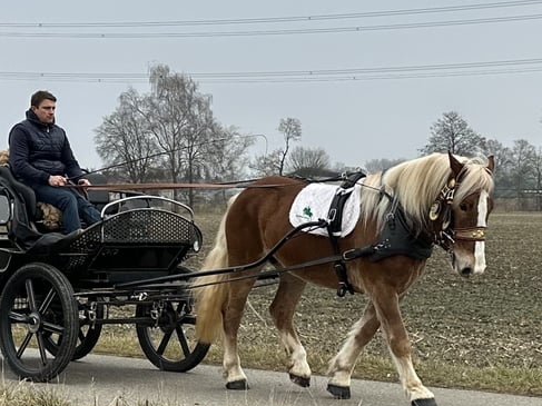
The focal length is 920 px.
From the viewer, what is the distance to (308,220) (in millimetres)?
7412

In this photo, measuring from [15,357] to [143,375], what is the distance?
1.15 m

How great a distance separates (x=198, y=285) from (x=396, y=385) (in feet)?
6.23

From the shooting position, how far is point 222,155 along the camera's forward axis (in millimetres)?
16041

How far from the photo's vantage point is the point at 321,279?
24.7 ft

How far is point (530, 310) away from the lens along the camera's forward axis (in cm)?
1539

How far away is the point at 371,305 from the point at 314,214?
2.79 ft

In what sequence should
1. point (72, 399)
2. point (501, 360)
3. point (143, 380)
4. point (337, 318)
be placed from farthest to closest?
point (337, 318)
point (501, 360)
point (143, 380)
point (72, 399)

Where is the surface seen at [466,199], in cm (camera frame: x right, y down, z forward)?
(137, -2, 648)

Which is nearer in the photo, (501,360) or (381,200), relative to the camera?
(381,200)

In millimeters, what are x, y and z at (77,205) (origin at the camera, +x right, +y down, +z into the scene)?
(-1762, 21, 8316)

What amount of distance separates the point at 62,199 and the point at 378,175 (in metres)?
2.87

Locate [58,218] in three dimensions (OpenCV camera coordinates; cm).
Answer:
(-192, 14, 825)

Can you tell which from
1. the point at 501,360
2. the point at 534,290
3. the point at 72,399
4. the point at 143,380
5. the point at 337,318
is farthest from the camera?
the point at 534,290

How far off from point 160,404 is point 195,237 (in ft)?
10.2

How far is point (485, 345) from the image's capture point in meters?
11.4

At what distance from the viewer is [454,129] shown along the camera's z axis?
1974 inches

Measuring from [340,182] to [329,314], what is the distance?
7412 millimetres

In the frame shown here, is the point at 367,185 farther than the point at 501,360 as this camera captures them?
No

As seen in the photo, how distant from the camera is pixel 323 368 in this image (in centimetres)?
882

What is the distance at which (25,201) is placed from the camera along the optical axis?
26.6 ft

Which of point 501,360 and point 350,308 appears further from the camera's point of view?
point 350,308

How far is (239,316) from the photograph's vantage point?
8006 mm
